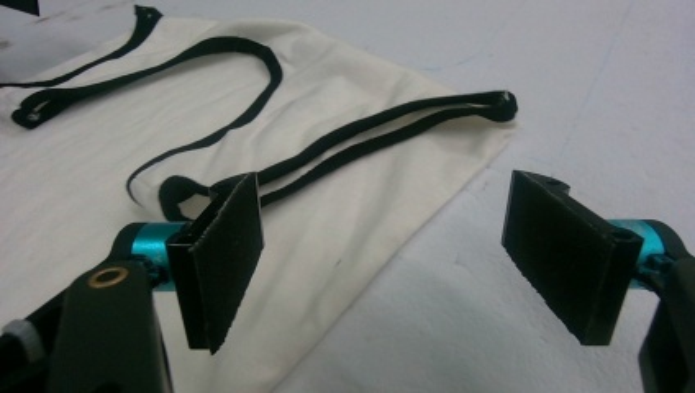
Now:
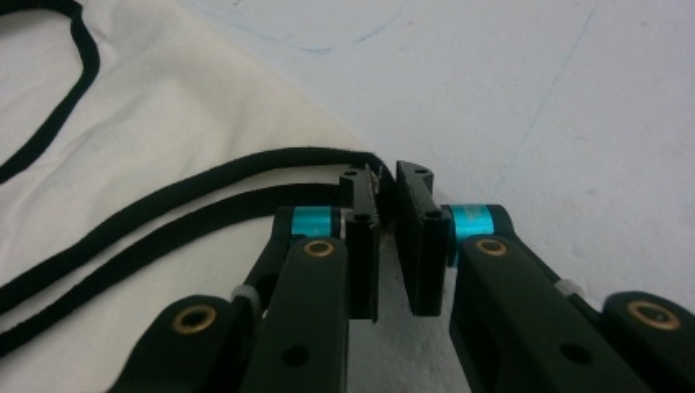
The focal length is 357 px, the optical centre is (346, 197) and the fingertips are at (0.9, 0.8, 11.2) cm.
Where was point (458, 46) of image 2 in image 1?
[526, 66]
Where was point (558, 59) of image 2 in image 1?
[594, 70]
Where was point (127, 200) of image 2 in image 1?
[327, 130]
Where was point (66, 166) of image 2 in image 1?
[278, 120]
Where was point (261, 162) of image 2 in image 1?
[421, 104]
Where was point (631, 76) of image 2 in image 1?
[645, 76]
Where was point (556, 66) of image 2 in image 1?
[594, 73]
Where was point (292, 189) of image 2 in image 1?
[439, 114]
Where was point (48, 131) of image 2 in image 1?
[258, 106]
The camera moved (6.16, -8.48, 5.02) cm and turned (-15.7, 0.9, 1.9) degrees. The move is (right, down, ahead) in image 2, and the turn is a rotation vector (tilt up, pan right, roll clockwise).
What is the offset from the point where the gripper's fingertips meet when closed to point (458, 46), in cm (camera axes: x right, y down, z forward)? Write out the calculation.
Same point in image 1: (526, 66)
Lens distortion: small
Without the rotation = (526, 66) rotated by (15.7, -0.9, -1.9) degrees = (540, -66)
Parallax in y = -66 − 46 = -112 px
Pixels from centre = -66 − 197 = -263 px
Depth = (focal length × move down − pixels from centre × move ahead) / parallax = (357 × (-8.48) − (-263) × 5.02) / (-112) = (-3027.36 − (-1320.26)) / (-112) = -1707.1 / (-112) = 15.2 cm
Right of the camera = (x − centre x) × depth / focal length = (458 − 346) × 15.2 / 357 = 4.8 cm
Down from the camera = (y − centre y) × depth / focal length = (46 − 197) × 15.2 / 357 = -6.4 cm
Offset = (right, down, depth) − fingertips = (4.8, -6.4, 15.2) − (0.9, 0.8, 11.2) = (3.9, -7.2, 4.0) cm
Would closing now pinch that exact spot? no
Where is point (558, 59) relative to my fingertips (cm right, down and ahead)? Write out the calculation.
Same point in image 1: (594, 70)
Lens distortion: small
Without the rotation = (594, 70) rotated by (15.7, -0.9, -1.9) degrees = (617, -63)
Parallax in y = -63 − 59 = -122 px
Pixels from centre = -63 − 197 = -260 px
Depth = (focal length × move down − pixels from centre × move ahead) / parallax = (357 × (-8.48) − (-260) × 5.02) / (-122) = (-3027.36 − (-1305.2)) / (-122) = -1722.16 / (-122) = 14.1 cm
Right of the camera = (x − centre x) × depth / focal length = (558 − 346) × 14.1 / 357 = 8.4 cm
Down from the camera = (y − centre y) × depth / focal length = (59 − 197) × 14.1 / 357 = -5.5 cm
Offset = (right, down, depth) − fingertips = (8.4, -5.5, 14.1) − (0.9, 0.8, 11.2) = (7.5, -6.3, 2.9) cm
Would closing now pinch that exact spot? no
